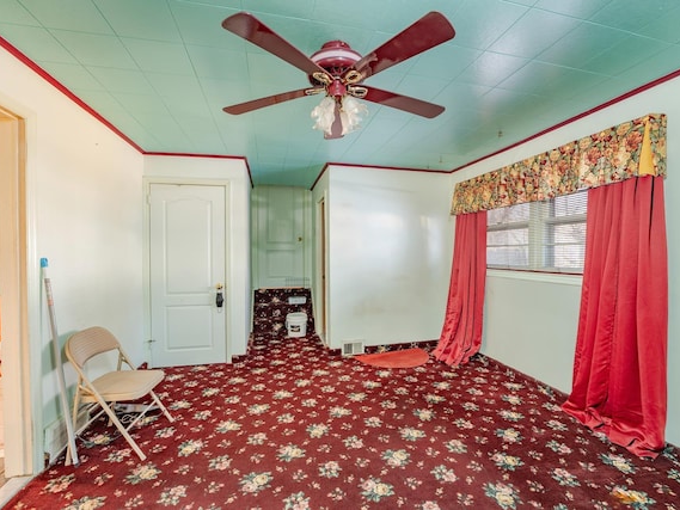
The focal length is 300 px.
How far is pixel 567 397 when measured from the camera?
259cm

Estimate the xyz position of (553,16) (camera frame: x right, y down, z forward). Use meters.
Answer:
(0.98, -1.09, 1.37)

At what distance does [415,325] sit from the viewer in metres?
4.06

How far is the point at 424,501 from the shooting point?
157 cm

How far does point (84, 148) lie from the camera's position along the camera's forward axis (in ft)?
7.59

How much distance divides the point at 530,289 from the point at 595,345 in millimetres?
828

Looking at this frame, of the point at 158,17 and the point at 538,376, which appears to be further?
the point at 538,376

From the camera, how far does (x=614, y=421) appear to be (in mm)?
2084

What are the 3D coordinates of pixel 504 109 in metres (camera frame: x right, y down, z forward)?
(1.27, -1.12, 2.31)

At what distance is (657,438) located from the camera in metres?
1.86

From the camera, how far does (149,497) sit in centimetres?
161

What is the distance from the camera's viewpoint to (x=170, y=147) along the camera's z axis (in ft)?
10.5

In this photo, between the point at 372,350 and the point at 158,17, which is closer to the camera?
the point at 158,17

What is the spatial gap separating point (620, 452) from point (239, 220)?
149 inches

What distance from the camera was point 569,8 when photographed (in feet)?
4.37

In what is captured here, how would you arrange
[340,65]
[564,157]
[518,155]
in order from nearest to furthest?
[340,65] → [564,157] → [518,155]

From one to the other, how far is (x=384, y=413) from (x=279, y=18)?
2665mm

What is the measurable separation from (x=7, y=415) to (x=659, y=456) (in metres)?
3.93

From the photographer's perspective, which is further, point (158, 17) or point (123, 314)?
point (123, 314)

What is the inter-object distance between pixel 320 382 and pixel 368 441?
1.01 metres

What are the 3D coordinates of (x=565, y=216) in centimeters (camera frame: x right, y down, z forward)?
(201, -34, 266)

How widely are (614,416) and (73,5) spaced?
12.8ft

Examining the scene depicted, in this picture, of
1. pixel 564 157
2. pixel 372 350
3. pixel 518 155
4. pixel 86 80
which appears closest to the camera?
pixel 86 80
